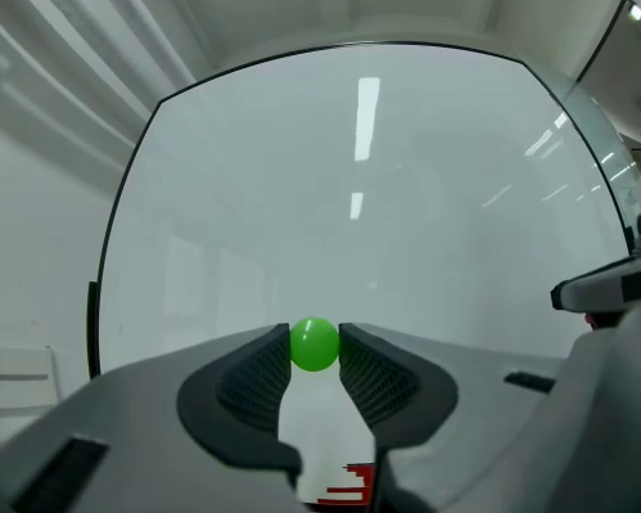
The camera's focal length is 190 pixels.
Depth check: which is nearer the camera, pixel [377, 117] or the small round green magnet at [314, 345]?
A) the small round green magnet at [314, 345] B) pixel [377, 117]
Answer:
A
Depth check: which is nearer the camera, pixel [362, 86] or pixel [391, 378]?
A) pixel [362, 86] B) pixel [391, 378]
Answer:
B
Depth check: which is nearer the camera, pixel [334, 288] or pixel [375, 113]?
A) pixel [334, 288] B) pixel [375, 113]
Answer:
A
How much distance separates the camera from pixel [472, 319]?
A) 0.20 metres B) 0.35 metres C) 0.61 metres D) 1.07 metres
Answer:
A
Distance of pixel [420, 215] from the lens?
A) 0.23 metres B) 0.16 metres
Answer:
A
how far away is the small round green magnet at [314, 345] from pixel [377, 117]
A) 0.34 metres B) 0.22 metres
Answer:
A
